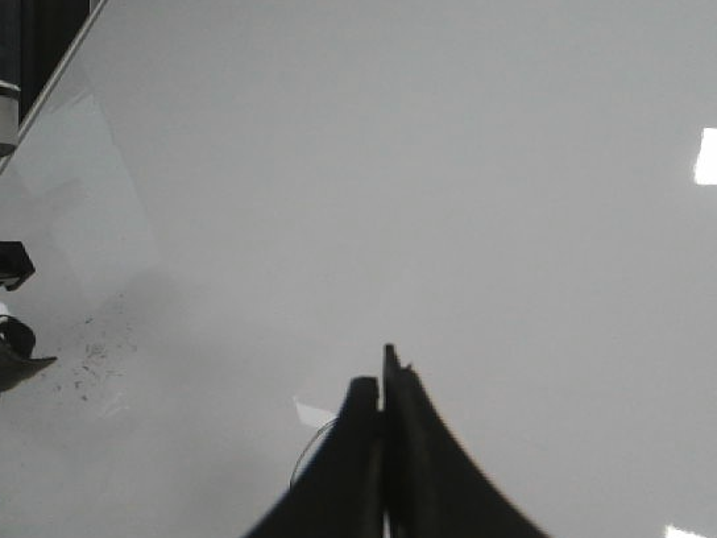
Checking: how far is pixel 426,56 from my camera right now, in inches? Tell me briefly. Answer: It's about 23.4 inches away.
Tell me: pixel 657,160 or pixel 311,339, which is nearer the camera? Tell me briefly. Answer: Pixel 657,160 sits closer.
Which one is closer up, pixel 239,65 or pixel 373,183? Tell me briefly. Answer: The nearer one is pixel 373,183.
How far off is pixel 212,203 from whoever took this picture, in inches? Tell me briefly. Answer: It's 25.6 inches away.
